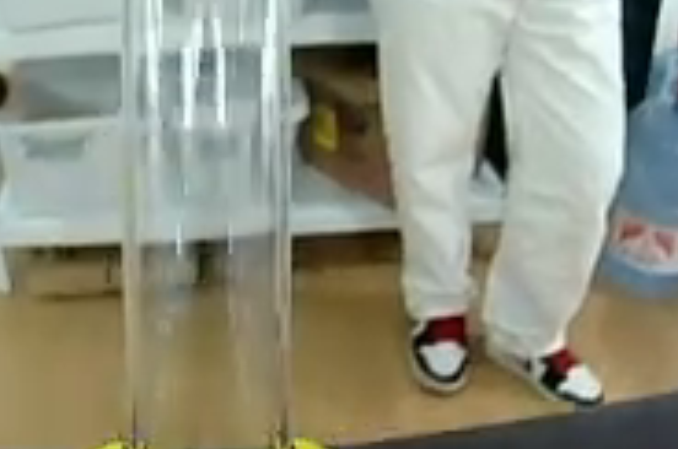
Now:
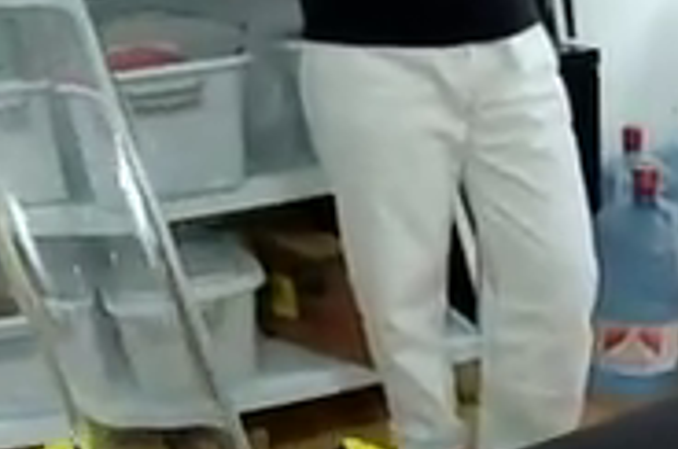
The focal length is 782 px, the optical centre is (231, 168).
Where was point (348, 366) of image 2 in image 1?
[373, 206]
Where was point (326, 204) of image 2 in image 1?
[371, 53]
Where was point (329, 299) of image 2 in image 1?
[367, 139]
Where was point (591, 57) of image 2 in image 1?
out of view
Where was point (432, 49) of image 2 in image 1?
out of view
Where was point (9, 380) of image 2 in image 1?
[52, 180]
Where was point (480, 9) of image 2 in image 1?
out of view
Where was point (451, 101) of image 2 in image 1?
out of view
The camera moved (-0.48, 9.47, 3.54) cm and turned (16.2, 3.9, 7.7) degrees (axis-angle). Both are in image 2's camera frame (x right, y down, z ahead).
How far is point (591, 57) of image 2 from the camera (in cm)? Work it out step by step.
In image 1: out of view, so can't triangulate
Depth by eye ≈ 161.7 cm
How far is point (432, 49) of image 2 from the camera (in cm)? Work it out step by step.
In image 1: out of view, so can't triangulate
Depth by eye ≈ 105.0 cm
